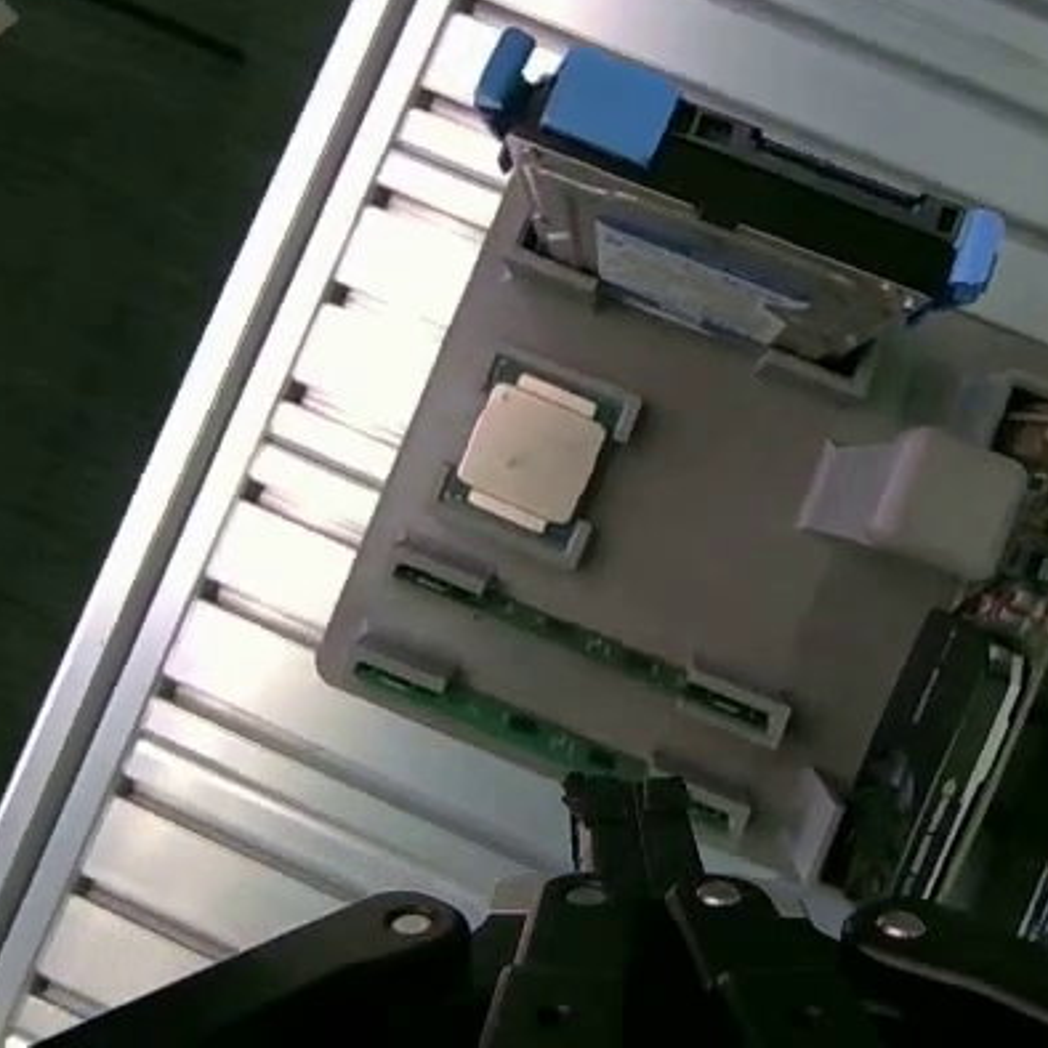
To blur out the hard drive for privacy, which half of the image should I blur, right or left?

right

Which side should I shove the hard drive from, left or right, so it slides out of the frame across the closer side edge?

left

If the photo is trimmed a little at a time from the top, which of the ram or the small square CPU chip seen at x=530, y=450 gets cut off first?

the small square CPU chip

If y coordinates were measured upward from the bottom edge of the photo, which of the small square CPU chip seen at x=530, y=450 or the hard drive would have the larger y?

the hard drive

